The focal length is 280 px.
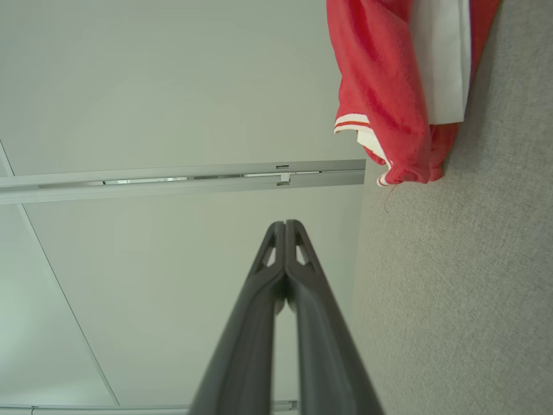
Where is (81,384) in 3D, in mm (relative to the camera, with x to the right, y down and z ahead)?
(-683, 620, 962)

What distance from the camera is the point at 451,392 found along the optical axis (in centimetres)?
20.3

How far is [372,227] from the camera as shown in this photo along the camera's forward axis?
1.116ft

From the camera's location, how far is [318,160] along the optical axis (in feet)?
2.459

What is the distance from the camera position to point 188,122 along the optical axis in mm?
680

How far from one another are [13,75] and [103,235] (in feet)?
1.393

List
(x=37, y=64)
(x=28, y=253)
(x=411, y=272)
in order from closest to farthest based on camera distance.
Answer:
(x=411, y=272), (x=37, y=64), (x=28, y=253)

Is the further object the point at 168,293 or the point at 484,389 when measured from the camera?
the point at 168,293

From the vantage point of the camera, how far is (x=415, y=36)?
0.154 meters

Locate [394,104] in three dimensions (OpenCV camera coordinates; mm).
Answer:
(67, -58, 157)

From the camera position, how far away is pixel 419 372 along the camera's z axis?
0.247 meters

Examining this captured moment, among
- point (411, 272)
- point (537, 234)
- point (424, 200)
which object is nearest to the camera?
point (537, 234)

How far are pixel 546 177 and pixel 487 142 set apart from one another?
40 mm

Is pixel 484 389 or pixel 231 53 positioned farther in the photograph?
pixel 231 53

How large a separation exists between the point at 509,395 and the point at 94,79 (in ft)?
2.677

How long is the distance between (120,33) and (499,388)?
78.3cm

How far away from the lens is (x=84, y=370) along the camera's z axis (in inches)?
36.92

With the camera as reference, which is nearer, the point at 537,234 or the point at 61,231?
the point at 537,234

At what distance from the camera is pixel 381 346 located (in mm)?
337

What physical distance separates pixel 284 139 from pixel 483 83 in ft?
1.922

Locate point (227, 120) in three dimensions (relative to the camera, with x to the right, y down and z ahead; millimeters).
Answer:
(-119, -215, 694)

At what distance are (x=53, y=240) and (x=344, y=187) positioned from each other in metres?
0.814

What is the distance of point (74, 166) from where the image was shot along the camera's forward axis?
695 millimetres
